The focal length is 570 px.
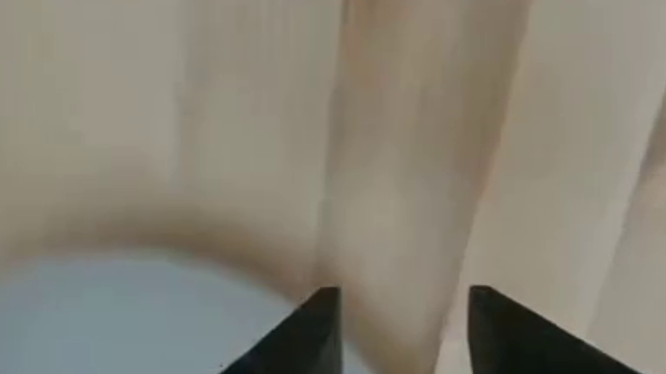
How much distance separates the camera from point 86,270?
0.186 m

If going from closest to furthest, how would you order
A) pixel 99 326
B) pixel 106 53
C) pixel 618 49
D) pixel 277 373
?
pixel 277 373
pixel 618 49
pixel 106 53
pixel 99 326

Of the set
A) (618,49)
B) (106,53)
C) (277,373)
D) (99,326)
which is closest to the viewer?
(277,373)

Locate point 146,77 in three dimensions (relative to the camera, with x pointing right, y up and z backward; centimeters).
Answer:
(-5.3, 3.1, -16.5)

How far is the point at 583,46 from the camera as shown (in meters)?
0.143

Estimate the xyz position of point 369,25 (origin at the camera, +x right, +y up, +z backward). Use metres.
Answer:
(0.010, 0.042, -0.149)

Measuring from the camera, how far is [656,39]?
140mm

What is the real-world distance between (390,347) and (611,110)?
0.312 feet

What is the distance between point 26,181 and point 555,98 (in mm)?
160

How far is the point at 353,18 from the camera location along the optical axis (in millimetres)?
150

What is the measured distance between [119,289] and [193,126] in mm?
62

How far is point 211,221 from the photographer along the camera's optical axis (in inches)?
6.84

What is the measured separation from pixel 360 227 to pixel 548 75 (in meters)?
0.067

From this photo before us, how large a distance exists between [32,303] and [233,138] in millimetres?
94

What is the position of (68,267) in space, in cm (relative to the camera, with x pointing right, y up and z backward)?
(-8.6, -2.6, -18.6)

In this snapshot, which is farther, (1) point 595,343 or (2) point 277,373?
(1) point 595,343

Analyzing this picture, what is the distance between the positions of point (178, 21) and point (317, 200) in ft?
0.206

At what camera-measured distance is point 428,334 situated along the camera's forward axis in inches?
6.86

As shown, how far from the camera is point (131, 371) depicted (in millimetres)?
194

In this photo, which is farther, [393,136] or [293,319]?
[393,136]

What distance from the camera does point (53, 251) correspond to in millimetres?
186

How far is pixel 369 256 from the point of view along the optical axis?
6.67 inches
